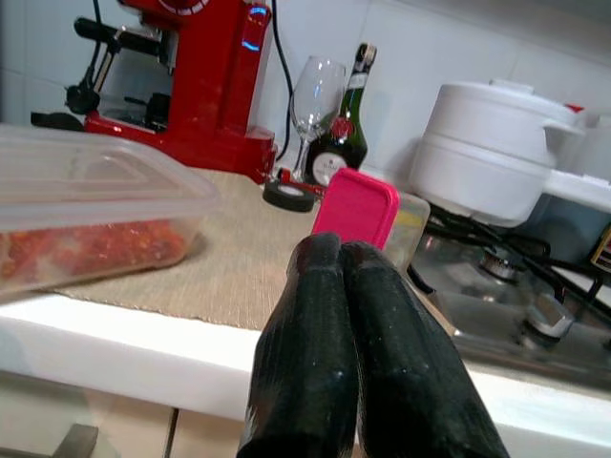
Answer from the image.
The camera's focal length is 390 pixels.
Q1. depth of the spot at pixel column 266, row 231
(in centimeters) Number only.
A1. 39.4

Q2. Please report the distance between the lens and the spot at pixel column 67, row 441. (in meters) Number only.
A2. 0.230

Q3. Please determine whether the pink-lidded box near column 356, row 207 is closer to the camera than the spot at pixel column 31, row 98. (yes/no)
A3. Yes

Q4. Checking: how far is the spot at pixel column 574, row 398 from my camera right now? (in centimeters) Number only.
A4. 25.4

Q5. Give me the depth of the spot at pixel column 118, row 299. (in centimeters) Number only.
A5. 22.2

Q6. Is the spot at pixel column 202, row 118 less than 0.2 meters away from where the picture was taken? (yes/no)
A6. No

